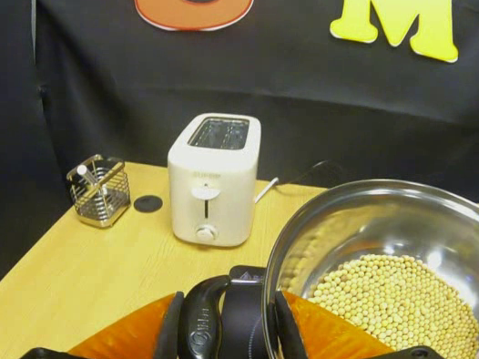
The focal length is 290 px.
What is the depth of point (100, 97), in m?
0.681
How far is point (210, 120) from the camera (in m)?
0.520
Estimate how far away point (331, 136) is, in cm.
69.9
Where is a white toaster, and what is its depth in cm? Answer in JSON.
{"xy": [214, 154], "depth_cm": 38.4}
